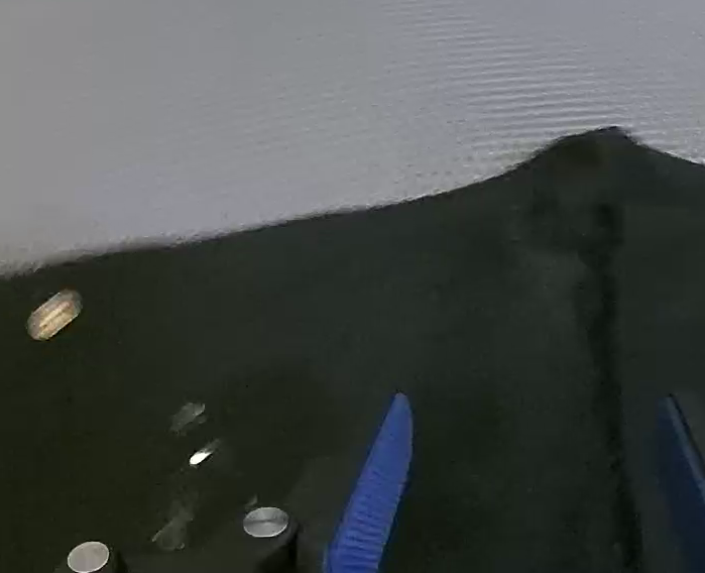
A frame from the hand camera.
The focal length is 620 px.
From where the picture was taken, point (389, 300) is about 8 inches away.
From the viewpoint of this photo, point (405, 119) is 10 inches away.
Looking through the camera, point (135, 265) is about 8 inches away.
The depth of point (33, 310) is 8 inches.
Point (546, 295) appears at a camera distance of 7 inches.
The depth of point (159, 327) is 8 inches.
